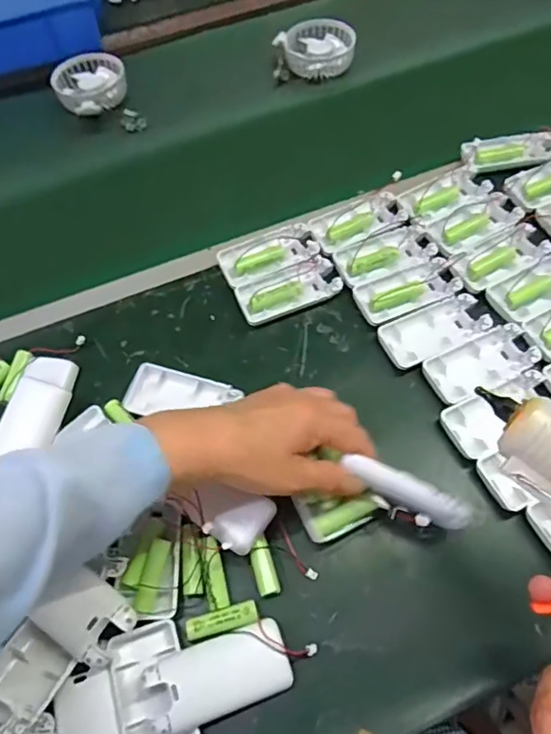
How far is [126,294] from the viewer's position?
524mm

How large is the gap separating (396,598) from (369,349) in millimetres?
203

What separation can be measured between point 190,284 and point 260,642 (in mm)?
317

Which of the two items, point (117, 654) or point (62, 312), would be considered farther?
point (62, 312)

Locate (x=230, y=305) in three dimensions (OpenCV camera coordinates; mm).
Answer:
(-43, -58, 514)

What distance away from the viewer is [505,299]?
19.19 inches

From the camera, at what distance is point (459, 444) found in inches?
16.91

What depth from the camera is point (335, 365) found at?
0.48 meters

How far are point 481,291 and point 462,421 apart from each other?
0.436ft

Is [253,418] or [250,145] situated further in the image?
[250,145]

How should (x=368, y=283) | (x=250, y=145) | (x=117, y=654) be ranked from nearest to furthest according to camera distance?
(x=117, y=654) → (x=368, y=283) → (x=250, y=145)

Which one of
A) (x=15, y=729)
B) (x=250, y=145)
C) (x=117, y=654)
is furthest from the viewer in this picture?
(x=250, y=145)

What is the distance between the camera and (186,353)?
0.49m

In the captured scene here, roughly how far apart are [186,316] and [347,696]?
1.091 feet

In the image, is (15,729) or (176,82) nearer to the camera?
(15,729)

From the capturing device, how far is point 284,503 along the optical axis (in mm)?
408

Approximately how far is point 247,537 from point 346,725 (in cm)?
13.3

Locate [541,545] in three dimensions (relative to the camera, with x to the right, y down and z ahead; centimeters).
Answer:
(19.3, 13.0, 39.4)

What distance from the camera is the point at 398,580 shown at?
1.298ft

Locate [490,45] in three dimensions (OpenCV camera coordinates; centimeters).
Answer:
(27.3, -40.9, 69.1)

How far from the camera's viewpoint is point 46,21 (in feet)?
2.27

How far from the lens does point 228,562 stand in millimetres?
397

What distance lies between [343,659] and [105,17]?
902 millimetres
